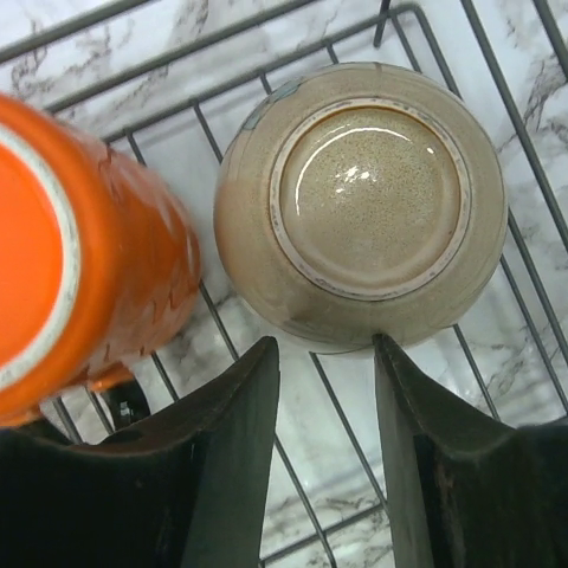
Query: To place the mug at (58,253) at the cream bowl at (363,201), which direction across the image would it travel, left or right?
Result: right
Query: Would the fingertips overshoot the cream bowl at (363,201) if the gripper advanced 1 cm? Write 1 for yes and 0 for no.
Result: 0
